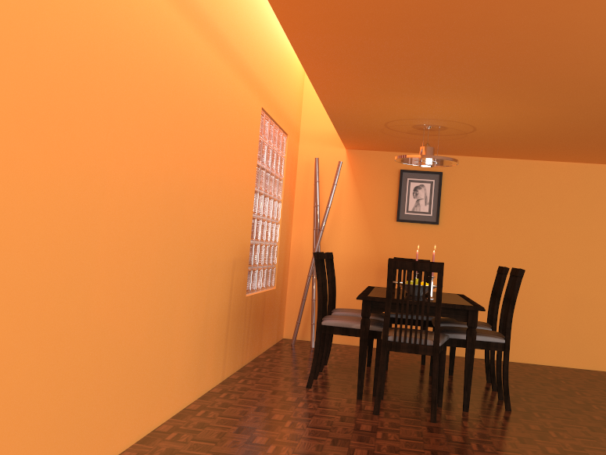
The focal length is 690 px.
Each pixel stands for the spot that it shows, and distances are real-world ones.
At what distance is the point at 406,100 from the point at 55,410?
2699mm

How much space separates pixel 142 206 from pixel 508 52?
1656 mm

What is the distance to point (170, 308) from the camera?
302 cm

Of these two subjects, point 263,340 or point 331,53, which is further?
point 263,340

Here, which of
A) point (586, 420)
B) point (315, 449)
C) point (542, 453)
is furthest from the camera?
point (586, 420)

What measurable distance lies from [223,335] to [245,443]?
120 cm

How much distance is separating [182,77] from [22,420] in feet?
5.26

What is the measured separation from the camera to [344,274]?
6.10 metres

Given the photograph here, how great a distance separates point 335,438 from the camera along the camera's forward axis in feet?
9.96

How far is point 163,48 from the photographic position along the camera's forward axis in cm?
269

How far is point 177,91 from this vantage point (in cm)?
289

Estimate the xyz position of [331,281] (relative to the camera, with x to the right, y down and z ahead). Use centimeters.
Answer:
(19, 36, 466)

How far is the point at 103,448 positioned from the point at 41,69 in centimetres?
133

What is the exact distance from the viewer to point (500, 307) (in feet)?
19.4

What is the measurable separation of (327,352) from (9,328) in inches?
131

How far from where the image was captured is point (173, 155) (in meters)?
2.90

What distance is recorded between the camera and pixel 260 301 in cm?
501

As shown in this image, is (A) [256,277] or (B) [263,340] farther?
(B) [263,340]

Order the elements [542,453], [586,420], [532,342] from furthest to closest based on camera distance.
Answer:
[532,342] → [586,420] → [542,453]

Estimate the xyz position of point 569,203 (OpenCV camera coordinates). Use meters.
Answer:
(2.24, -0.20, 5.85)

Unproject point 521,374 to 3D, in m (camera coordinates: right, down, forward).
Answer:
(1.63, 1.10, 5.22)

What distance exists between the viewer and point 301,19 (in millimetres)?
2735
